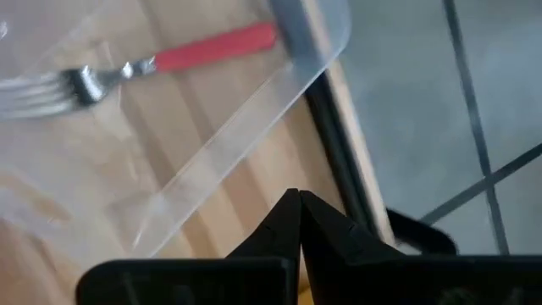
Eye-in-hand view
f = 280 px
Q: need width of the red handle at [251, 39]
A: 1.7 centimetres
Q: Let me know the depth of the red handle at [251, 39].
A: 22.5 centimetres
